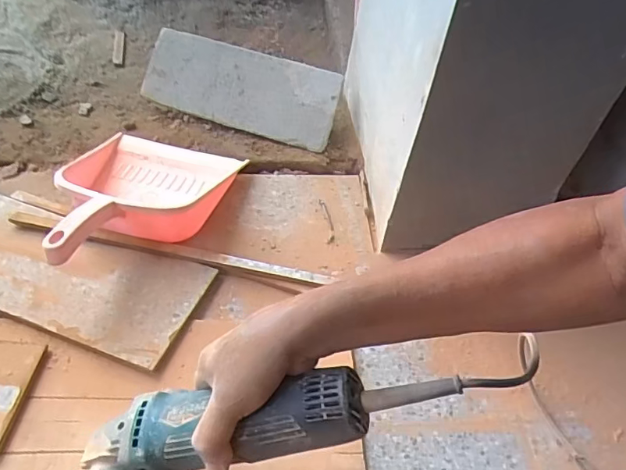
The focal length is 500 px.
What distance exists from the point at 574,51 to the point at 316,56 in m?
0.685

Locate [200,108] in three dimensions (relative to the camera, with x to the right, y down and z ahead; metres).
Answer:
(-0.194, -0.219, 0.864)

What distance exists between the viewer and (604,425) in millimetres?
580

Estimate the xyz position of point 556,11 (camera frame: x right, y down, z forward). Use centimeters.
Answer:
(24.3, -22.3, 49.8)

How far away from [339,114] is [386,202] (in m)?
0.312

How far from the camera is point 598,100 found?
587 millimetres

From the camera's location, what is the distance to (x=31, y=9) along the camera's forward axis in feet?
3.376

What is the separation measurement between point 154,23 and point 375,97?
599 mm

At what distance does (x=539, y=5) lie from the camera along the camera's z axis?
490 millimetres

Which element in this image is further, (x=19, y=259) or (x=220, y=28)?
(x=220, y=28)

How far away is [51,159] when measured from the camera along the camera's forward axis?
798mm

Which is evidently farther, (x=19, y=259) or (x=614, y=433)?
(x=19, y=259)

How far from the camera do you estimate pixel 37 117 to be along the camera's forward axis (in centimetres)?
84.5

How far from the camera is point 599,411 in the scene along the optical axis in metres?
0.592

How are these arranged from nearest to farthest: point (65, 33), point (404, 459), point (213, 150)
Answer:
point (404, 459)
point (213, 150)
point (65, 33)

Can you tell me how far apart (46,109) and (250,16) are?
0.515m

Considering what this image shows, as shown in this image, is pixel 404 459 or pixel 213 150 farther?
pixel 213 150

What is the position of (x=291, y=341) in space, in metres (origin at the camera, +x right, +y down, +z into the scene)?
(-0.015, 0.077, 0.360)

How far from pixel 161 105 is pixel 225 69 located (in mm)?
132

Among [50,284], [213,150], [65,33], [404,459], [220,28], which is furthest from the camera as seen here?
[220,28]

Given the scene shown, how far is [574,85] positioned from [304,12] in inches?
33.50

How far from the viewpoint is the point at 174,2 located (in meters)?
1.125

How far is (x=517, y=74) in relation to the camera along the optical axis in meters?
0.542
